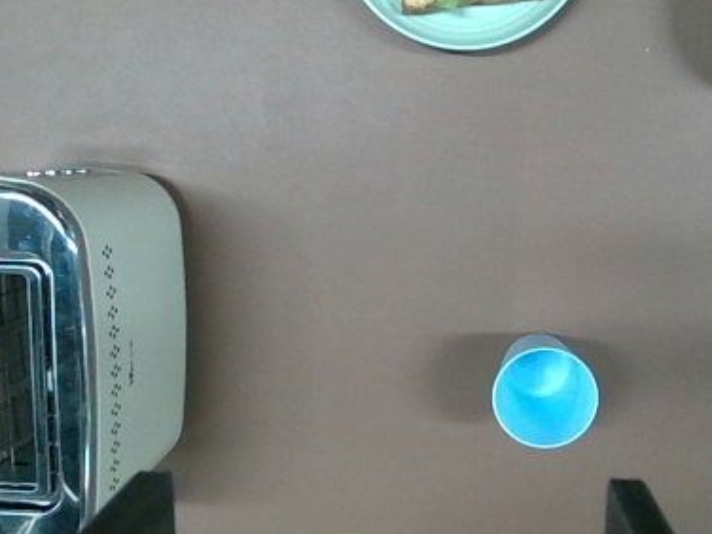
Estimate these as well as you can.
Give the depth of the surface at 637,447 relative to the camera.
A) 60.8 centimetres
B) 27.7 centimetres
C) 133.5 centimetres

A

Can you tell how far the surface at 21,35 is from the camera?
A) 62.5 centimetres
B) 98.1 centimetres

A

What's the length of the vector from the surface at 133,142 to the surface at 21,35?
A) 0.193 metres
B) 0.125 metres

B

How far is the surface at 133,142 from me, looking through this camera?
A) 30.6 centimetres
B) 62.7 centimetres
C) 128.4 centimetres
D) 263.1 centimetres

B

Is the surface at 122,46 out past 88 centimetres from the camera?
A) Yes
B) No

B

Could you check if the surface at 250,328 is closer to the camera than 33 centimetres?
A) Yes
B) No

B

